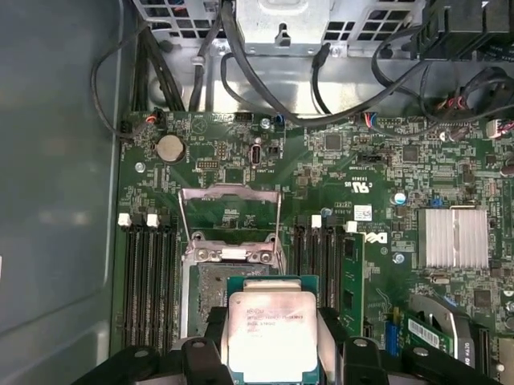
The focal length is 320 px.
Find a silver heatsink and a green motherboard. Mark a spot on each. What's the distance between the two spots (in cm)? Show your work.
Silver heatsink: at (454, 237), depth ≈ 22.3 cm
Green motherboard: at (348, 176), depth ≈ 23.9 cm
Difference across the image ≈ 8.3 cm
Depth difference = 23.9 − 22.3 = 1.6 cm
Straight-line distance = √(difference across the image² + depth difference²) = √(8.3² + 1.6²) = 8.5 cm
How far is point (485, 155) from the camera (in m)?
0.24
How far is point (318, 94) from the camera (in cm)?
24.5
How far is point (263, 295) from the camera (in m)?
0.16
